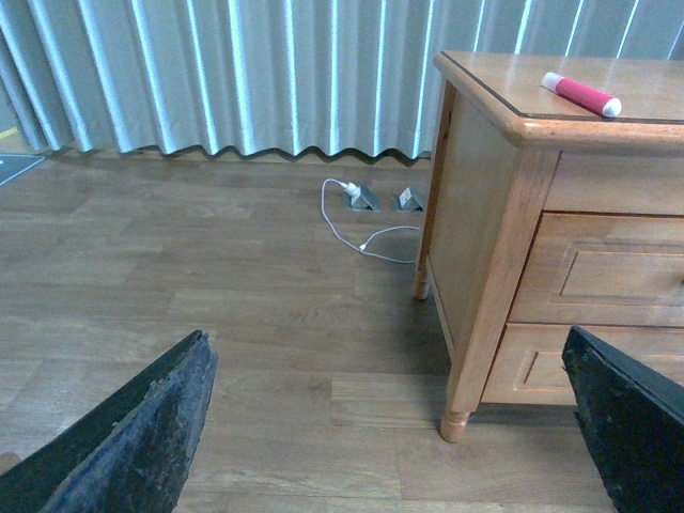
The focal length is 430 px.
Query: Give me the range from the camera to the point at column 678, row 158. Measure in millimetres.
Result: 394 millimetres
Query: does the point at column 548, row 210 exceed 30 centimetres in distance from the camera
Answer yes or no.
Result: yes
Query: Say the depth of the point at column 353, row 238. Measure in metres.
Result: 1.199 metres
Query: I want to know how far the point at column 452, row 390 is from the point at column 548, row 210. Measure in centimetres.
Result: 30.4 centimetres
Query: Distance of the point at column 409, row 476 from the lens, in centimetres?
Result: 62.9 centimetres
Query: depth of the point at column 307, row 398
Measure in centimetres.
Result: 74.8 centimetres
